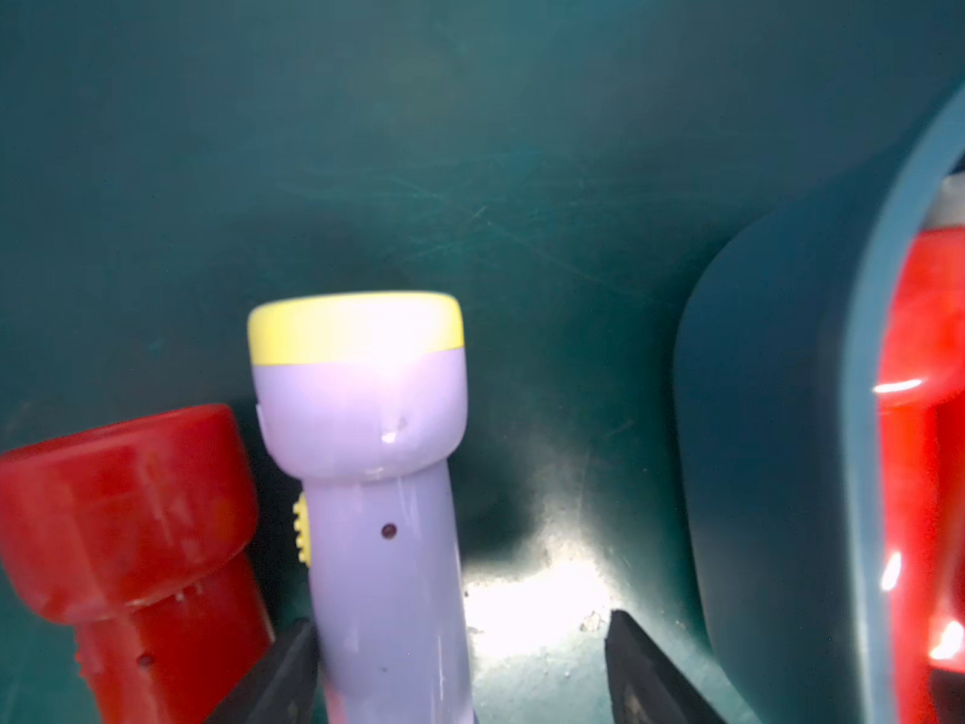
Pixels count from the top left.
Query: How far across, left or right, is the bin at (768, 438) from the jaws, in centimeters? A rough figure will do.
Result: 5cm to the right
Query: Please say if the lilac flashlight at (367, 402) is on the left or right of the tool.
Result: Left
